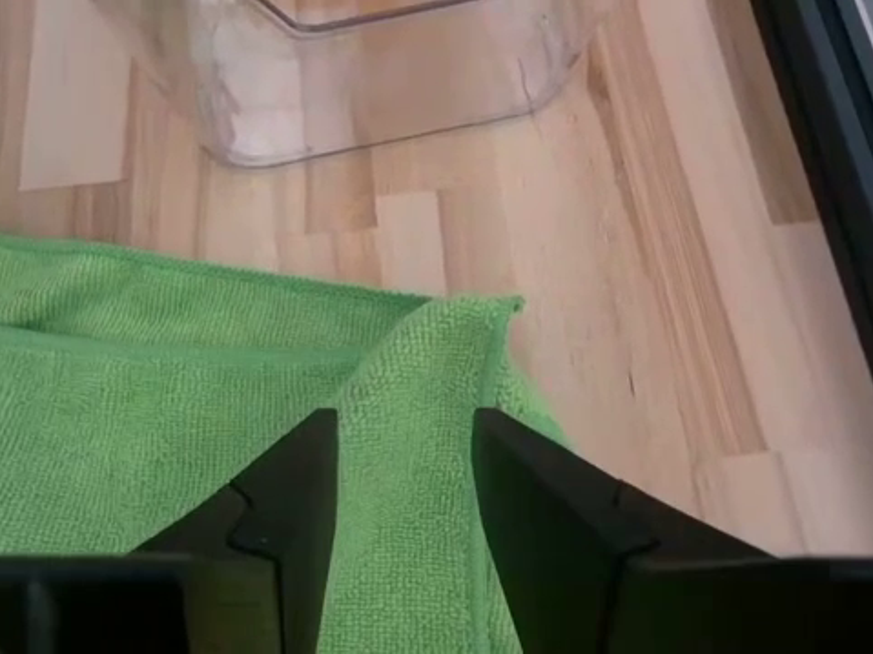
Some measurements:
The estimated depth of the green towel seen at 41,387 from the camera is 209 millimetres.
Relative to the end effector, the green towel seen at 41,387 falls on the left.
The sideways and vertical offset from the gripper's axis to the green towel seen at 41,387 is 124 millimetres to the left and 37 millimetres down.
